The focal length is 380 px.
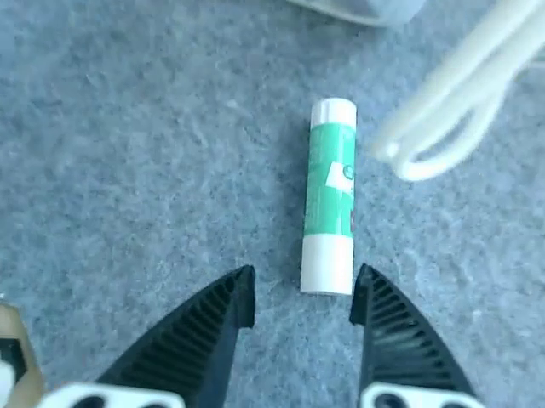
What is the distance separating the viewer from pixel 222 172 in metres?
0.17

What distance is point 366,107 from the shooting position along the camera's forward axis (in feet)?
0.60

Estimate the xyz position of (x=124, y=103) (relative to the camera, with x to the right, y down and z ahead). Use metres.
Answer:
(-0.075, -0.048, 0.183)

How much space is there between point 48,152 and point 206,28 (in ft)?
0.32

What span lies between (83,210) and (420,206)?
0.15 metres

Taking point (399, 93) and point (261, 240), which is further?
point (399, 93)

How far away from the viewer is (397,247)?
0.16m

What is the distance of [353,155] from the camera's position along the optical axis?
0.16 m

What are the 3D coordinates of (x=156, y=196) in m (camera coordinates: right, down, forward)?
(-0.055, -0.003, 0.169)

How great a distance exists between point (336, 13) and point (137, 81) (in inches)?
4.16

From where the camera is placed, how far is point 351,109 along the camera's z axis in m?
0.17

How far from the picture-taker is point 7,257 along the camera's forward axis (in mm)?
160

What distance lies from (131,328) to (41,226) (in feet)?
0.20

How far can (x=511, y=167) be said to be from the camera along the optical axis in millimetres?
174

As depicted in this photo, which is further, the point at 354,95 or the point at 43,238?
the point at 354,95

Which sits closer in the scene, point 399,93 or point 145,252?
point 145,252

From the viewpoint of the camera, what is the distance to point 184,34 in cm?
19.5

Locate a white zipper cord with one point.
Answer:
(456, 98)
